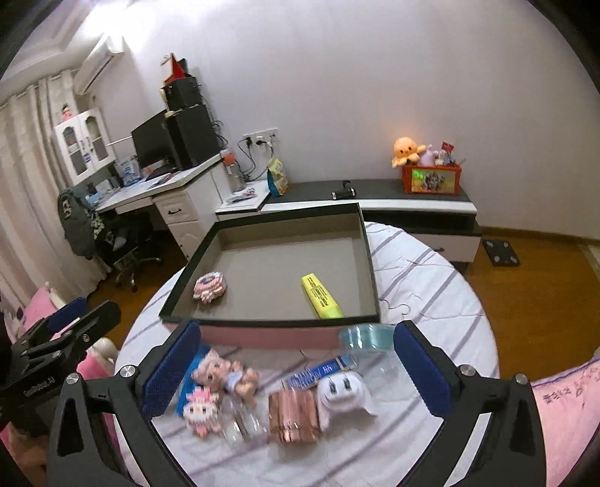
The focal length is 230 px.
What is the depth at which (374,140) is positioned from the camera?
1.169m

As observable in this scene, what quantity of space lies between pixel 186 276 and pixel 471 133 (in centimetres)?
153.4

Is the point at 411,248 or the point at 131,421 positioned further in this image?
the point at 411,248

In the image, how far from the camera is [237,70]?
1.054 metres

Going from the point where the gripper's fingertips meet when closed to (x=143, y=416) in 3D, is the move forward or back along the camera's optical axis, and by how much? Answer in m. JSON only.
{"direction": "back", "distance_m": 0.085}

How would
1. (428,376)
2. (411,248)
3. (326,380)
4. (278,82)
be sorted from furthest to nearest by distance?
(278,82) > (411,248) > (326,380) > (428,376)

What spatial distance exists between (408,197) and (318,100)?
740mm

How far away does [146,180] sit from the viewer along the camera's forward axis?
1527mm

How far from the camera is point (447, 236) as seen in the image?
100.2 cm

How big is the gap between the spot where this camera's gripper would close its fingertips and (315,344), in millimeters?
136

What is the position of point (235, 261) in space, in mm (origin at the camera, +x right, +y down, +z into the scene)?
(-110, 8, 418)

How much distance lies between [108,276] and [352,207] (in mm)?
2692

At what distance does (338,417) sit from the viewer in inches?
7.23

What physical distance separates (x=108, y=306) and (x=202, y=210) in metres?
1.230

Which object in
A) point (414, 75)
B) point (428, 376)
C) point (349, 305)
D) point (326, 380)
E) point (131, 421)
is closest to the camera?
point (131, 421)

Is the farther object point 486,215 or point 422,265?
point 486,215

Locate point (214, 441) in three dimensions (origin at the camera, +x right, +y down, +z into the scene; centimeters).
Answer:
(-8.7, 20.0, 18.0)

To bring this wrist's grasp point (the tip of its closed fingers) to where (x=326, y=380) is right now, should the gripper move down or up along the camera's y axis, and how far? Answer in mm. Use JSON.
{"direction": "down", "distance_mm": 72}

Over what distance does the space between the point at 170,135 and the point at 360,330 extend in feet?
4.734

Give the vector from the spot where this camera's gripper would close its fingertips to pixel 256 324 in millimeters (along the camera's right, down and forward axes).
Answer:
(-43, 36, 110)

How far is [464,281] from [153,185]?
1.562 metres

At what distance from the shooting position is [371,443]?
156 mm

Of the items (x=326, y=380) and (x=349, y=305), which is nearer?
(x=326, y=380)

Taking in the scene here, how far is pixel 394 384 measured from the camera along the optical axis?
198 mm

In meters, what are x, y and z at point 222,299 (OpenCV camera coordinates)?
(-0.115, 0.066, 0.350)

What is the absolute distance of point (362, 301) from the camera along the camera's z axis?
0.291m

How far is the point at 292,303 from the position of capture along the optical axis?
0.316 m
